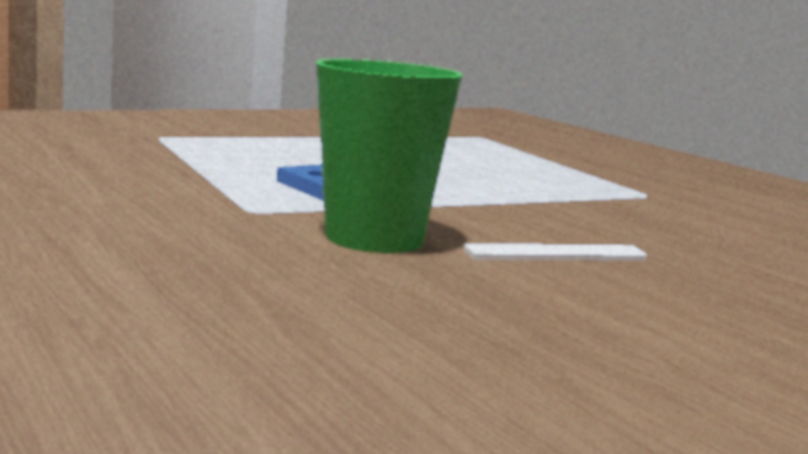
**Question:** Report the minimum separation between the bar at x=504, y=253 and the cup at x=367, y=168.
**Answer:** 2.4 centimeters

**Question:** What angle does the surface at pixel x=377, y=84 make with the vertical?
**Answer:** 7 deg

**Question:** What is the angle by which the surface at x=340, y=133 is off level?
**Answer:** 83 deg

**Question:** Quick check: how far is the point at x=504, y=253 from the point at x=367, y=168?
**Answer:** 9.4 centimeters

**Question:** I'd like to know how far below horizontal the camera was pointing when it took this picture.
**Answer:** 15 deg

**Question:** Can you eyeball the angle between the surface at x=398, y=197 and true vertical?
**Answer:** 7 deg

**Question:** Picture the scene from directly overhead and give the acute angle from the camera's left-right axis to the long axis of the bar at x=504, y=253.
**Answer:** 16 deg

